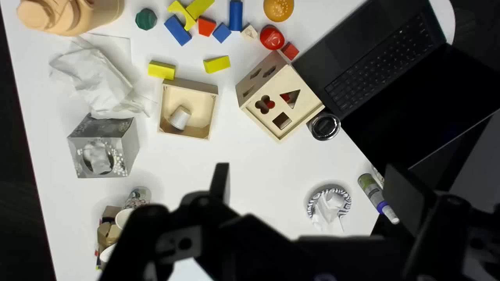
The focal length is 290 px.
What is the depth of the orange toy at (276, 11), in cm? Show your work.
Real size ≈ 6.5 cm
Edge pixels: (264, 11), (292, 11)
Size in the image = 292 − 264 = 28 px
Distance = focal length × real size ÷ size in the image = 290 × 6.5 ÷ 28 = 67.3 cm
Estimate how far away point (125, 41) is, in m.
0.66
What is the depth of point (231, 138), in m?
0.83
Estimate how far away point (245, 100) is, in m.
0.62
